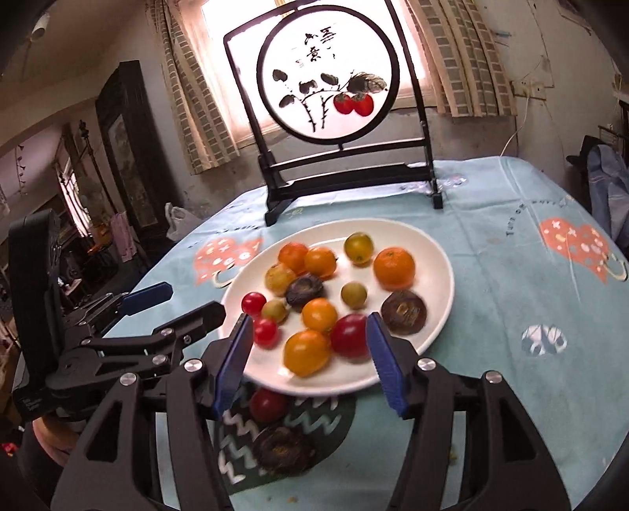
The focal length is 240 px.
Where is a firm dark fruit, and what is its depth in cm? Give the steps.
Pixel: (306, 288)
Opposite edges: (287, 302), (321, 279)
Size in pixels = sqrt((321 - 287)**2 + (302 - 279)**2) = 41 px
Real size ~ 4.4 cm
Distance from the camera = focal length * real size / size in pixels = 240 * 4.4 / 41 = 25.8 cm
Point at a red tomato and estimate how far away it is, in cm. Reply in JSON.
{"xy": [348, 337], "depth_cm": 17.7}
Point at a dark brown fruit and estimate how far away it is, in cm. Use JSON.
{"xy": [282, 451], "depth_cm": 12.9}
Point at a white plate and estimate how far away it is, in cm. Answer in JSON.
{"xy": [341, 377], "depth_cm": 17.9}
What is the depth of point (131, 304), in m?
0.17
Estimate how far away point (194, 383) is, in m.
0.07
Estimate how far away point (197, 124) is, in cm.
103.0
